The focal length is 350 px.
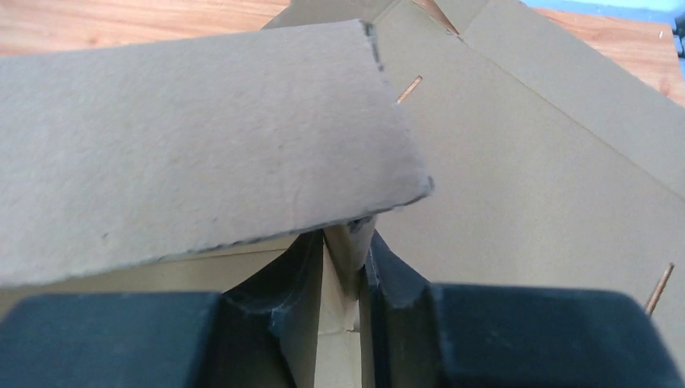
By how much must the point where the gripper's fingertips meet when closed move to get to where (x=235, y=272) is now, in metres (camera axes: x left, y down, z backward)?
(0.068, 0.039, -0.097)

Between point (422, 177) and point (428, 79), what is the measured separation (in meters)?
0.267

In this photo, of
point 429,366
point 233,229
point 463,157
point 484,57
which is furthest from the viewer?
point 484,57

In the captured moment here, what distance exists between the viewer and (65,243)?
2.71 inches

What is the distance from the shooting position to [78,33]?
0.952ft

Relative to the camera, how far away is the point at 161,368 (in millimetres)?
30

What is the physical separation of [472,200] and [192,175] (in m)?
0.251

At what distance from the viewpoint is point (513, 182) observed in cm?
29.1

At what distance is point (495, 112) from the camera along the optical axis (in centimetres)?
31.0

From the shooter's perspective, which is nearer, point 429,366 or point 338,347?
point 429,366

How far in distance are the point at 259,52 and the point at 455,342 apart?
0.287 ft

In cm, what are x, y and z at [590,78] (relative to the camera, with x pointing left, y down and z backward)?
(-24.3, -10.9, -33.0)

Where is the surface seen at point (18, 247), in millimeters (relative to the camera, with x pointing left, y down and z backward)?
(65, 11, -70)

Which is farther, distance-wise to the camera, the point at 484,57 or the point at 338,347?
the point at 484,57

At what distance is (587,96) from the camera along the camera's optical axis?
32.4cm

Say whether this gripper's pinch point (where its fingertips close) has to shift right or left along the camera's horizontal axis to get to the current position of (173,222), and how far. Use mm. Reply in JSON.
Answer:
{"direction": "left", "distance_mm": 28}

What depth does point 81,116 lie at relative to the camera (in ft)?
0.277

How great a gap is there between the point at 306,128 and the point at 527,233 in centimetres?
25.9

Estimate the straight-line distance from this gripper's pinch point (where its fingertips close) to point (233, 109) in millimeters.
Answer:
78

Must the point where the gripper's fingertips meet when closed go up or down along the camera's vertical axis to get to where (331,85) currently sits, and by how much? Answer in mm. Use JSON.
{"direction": "up", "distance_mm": 45}

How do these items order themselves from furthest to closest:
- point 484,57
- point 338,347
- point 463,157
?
point 484,57 > point 463,157 > point 338,347

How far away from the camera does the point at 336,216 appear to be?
0.227ft

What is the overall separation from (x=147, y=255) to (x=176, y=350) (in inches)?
1.70

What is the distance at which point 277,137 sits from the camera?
80mm

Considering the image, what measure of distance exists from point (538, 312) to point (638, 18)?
0.515m

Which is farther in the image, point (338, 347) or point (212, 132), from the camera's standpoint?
point (338, 347)

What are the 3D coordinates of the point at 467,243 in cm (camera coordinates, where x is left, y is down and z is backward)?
(-10.1, 4.1, -27.1)
